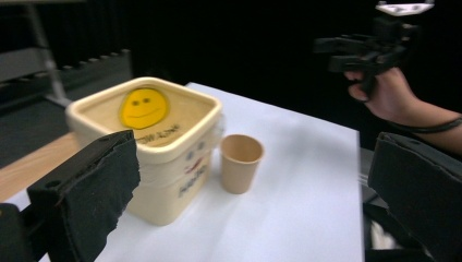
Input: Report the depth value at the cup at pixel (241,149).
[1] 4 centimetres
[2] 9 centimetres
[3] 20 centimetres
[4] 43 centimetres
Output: 4
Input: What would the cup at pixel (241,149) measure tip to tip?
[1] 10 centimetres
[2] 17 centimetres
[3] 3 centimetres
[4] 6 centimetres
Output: 1
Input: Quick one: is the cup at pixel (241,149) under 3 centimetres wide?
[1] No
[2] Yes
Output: 1
